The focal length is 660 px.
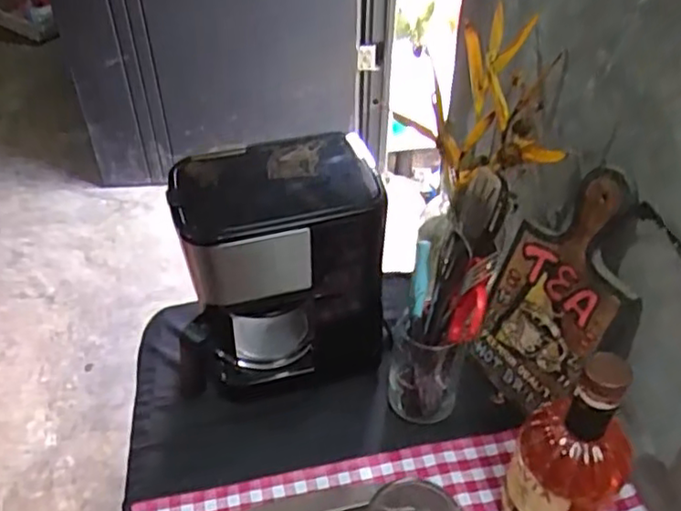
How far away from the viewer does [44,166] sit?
6.633ft

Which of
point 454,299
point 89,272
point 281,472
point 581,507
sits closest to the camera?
point 581,507

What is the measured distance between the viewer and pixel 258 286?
62.3 centimetres

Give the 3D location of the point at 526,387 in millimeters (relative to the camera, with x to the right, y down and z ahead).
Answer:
(201, 143, 715)

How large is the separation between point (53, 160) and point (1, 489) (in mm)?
1077

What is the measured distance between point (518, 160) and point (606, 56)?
0.144 m

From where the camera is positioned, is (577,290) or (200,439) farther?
(200,439)

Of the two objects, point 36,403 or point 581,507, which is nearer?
point 581,507

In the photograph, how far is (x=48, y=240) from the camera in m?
1.822

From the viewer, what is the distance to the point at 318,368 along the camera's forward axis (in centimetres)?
75.4

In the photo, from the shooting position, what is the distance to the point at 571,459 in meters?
0.537

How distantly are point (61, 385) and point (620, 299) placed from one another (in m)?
1.307

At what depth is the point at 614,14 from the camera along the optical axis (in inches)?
23.87

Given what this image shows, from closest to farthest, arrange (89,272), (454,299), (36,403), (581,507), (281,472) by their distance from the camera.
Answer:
1. (581,507)
2. (454,299)
3. (281,472)
4. (36,403)
5. (89,272)

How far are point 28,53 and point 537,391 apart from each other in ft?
7.227

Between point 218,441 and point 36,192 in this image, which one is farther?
point 36,192

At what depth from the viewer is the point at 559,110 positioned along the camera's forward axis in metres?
0.707

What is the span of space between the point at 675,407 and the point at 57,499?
3.963 ft

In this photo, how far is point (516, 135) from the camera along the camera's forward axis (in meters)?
0.645

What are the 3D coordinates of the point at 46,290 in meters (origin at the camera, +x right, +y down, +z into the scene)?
(-0.752, 0.090, 1.689)

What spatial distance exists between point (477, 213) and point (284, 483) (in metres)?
0.332

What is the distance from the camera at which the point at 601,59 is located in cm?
62.7

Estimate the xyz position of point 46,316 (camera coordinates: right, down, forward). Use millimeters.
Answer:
(-732, 151, 1644)
